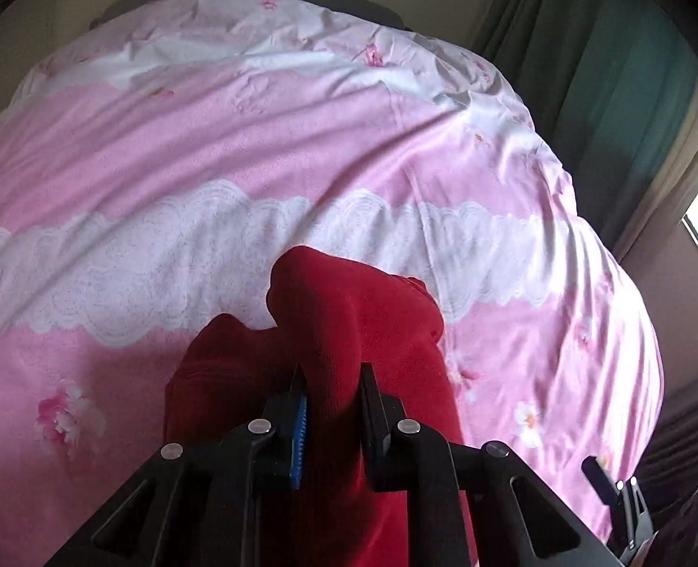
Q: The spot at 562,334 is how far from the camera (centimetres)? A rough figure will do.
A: Around 31 cm
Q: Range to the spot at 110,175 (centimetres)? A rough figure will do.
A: Around 22 cm
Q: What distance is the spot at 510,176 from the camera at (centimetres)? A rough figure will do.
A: Around 45 cm
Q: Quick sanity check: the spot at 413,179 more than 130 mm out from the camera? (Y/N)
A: Y
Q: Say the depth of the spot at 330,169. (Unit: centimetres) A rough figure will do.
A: Around 29 cm
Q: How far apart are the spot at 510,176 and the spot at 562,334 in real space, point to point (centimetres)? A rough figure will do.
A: Around 29 cm
